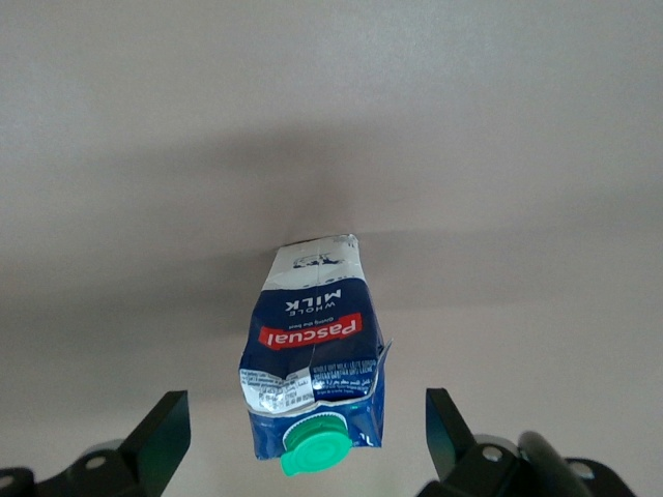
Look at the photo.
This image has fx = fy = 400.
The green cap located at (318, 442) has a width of 3.2 cm.
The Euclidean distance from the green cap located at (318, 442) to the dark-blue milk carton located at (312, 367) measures 3.6 cm.
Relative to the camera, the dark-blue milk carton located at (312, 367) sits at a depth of 18.1 cm.
